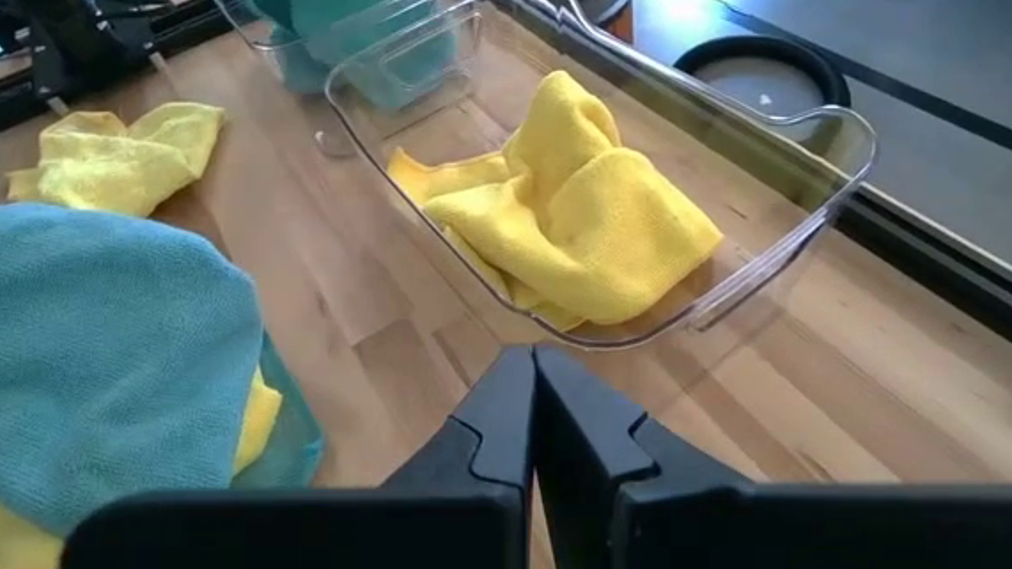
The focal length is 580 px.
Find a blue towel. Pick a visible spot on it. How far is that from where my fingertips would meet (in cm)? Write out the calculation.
Where the fingertips would meet: at (538, 370), depth ≈ 10.9 cm
Blue towel: at (84, 316), depth ≈ 26.8 cm
Forward = object depth - fingertip depth = 26.8 - 10.9 = 15.9 cm
Right of the fingertips ≈ -19.8 cm
Down from the fingertips ≈ 0.2 cm
Total distance = √(forward² + right² + down²) = √(15.9² + (-19.8)² + 0.2²) = 25.4 cm
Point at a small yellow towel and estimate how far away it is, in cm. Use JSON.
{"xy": [114, 169], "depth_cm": 45.4}
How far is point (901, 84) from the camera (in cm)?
166.3
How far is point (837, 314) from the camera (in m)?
0.31
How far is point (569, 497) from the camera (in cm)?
7.8
